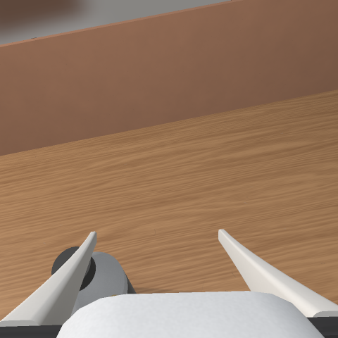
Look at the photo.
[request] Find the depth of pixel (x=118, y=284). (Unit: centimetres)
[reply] Estimated at 19.3 centimetres.
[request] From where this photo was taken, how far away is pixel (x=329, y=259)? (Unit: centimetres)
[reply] Somewhere near 30.9 centimetres.
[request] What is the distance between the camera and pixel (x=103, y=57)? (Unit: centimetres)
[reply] The camera is 53.7 centimetres from pixel (x=103, y=57).
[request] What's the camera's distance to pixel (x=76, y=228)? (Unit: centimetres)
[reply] Its depth is about 35.8 centimetres.
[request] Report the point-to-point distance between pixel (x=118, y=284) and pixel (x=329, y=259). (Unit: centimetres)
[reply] ~27.2 centimetres
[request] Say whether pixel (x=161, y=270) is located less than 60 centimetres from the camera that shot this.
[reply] Yes.
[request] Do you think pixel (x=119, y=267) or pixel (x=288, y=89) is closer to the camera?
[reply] Pixel (x=119, y=267) sits closer.
